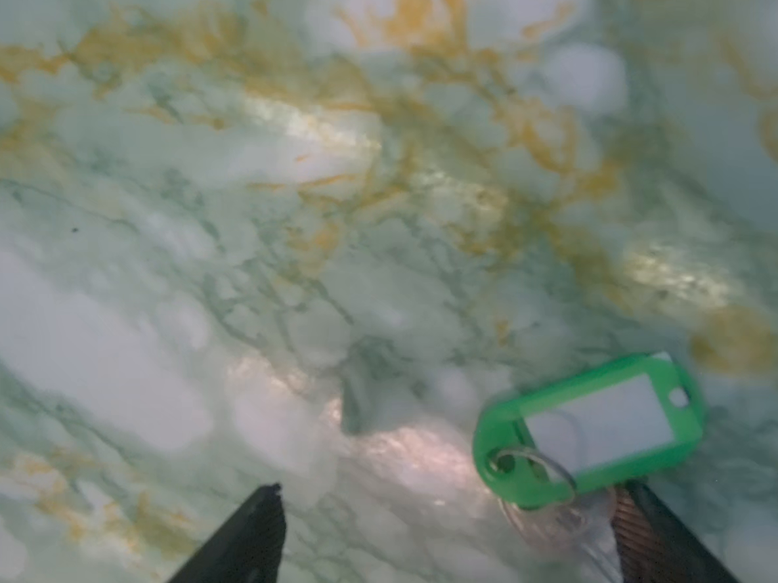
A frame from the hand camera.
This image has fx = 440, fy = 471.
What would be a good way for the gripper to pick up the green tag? Pinch it gently across its long edges.
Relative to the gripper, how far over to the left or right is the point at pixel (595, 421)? Right by 3.0 centimetres.
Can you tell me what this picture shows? A green tag with a blank white label and a metal ring lies on a glossy green, white and yellow marbled surface, with dark gripper tips at the bottom edge.
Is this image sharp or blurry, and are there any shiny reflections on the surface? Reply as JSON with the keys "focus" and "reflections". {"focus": "somewhat blurry", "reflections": true}
